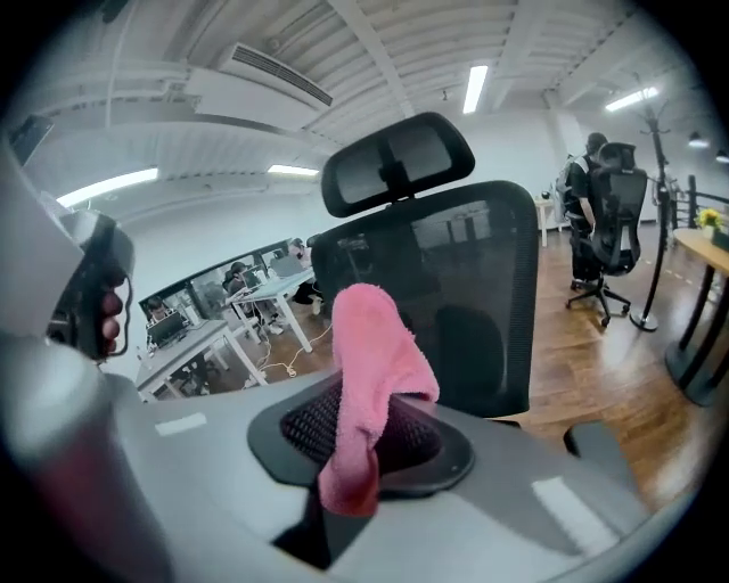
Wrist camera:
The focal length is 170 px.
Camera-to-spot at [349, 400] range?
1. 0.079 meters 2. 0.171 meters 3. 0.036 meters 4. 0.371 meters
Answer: 1
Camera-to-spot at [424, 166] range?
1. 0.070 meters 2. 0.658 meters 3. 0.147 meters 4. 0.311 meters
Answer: 4
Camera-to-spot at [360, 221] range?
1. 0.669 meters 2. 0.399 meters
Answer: 2
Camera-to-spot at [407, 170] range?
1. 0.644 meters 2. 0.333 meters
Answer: 2
